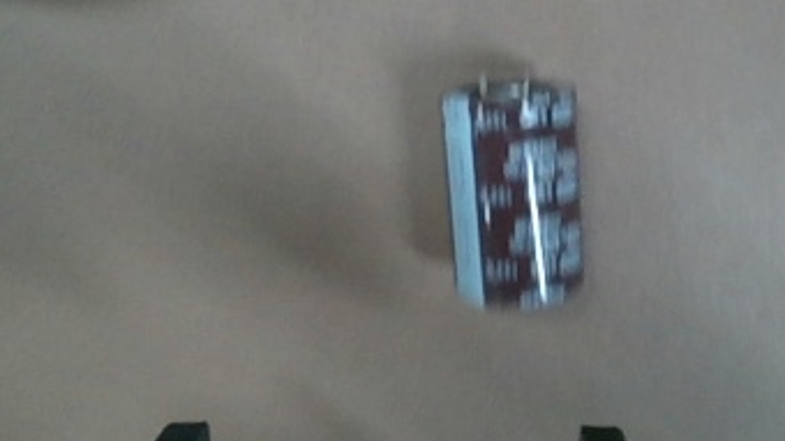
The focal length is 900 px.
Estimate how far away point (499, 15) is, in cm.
21.1
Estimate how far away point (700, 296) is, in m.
0.226
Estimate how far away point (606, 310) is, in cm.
22.6
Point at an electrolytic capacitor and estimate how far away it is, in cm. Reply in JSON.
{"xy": [511, 130], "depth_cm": 19.1}
